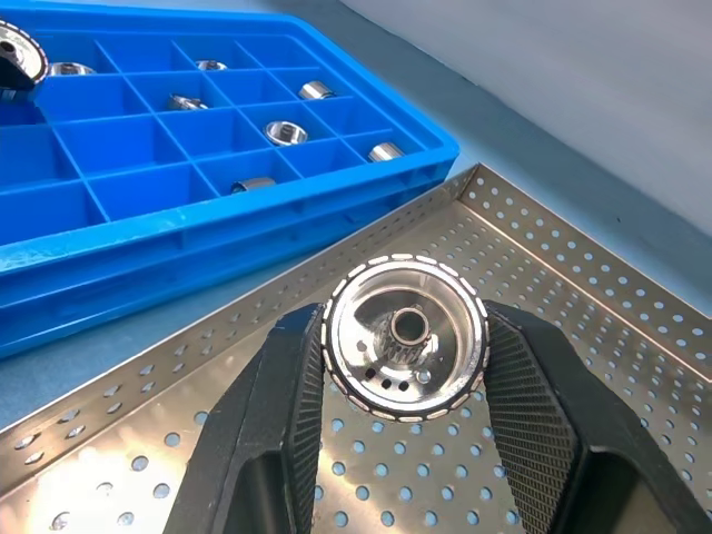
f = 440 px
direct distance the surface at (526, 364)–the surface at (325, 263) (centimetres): 18.4
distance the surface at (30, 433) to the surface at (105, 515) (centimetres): 4.4
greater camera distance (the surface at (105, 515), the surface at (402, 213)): surface at (402, 213)
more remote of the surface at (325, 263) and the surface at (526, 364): surface at (325, 263)
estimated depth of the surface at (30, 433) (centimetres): 15.1
